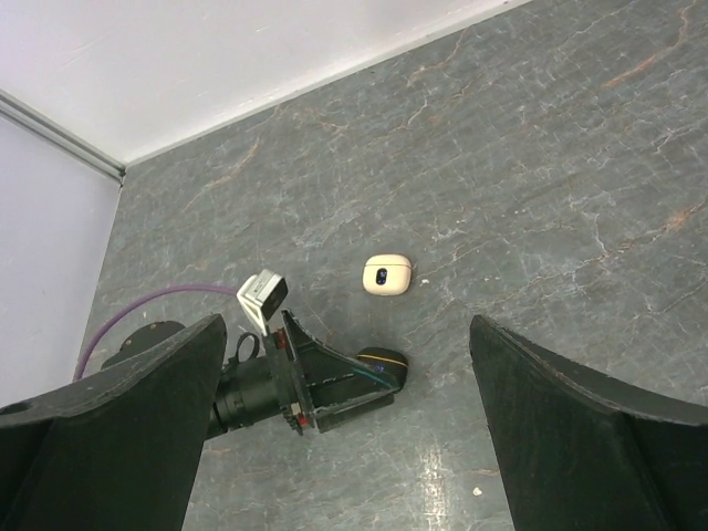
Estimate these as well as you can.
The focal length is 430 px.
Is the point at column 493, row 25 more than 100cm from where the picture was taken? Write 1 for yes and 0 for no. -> 0
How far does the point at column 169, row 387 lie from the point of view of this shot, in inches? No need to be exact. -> about 4in
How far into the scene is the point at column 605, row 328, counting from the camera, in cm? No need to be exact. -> about 37cm
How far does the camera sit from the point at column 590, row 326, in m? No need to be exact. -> about 0.37m
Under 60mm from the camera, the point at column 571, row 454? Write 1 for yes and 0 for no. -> 0
